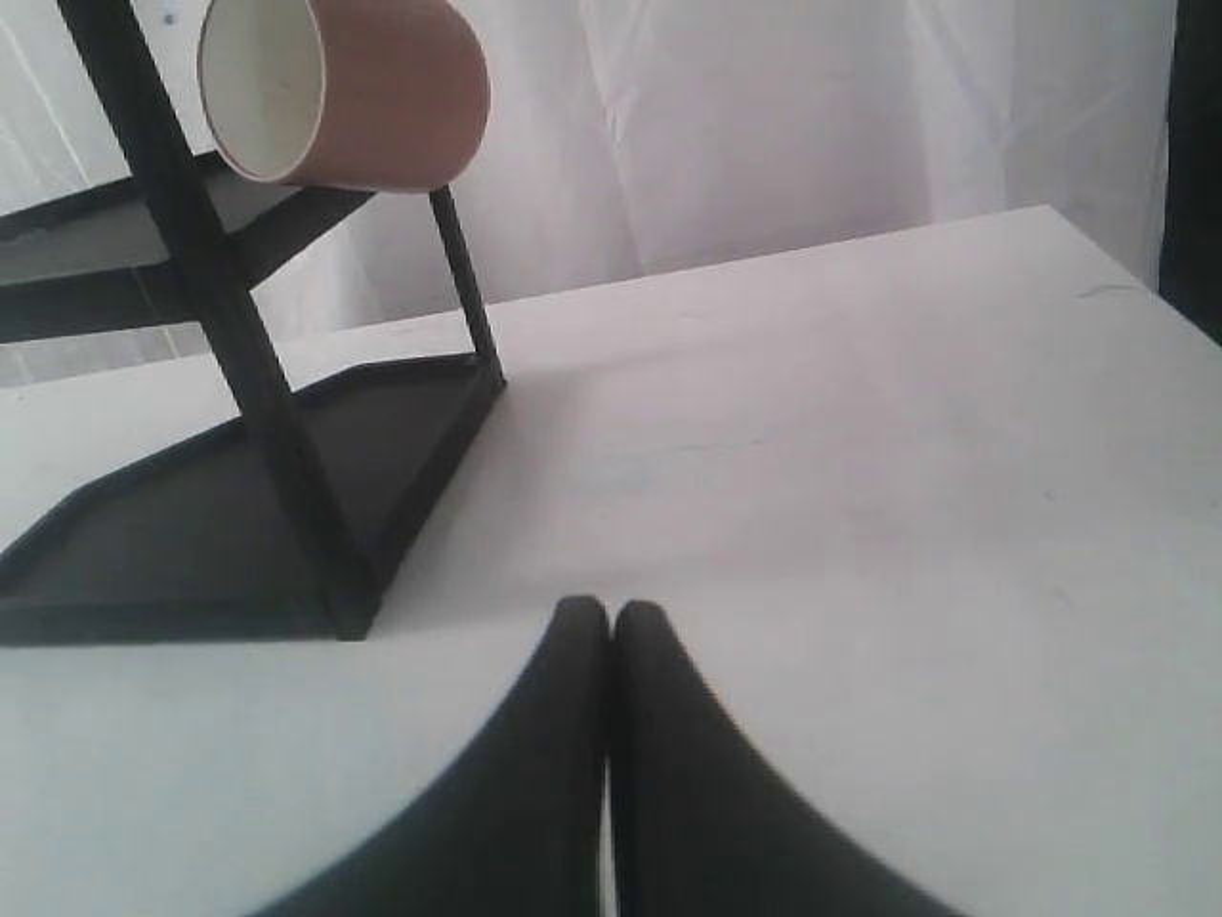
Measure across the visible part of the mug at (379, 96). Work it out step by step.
Actual size ≈ 11.6 cm
Edge pixels: (201, 96), (489, 96)
Size in pixels = 489 - 201 = 288 px
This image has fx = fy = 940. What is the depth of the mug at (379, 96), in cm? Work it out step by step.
Distance from the camera = focal length × actual size / size in pixels = 940 × 11.6 / 288 = 37.9 cm
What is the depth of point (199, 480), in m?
0.588
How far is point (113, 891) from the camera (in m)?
0.337
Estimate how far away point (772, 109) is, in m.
0.778
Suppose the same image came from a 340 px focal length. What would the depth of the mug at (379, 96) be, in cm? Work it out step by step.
Distance from the camera = focal length × actual size / size in pixels = 340 × 11.6 / 288 = 13.7 cm
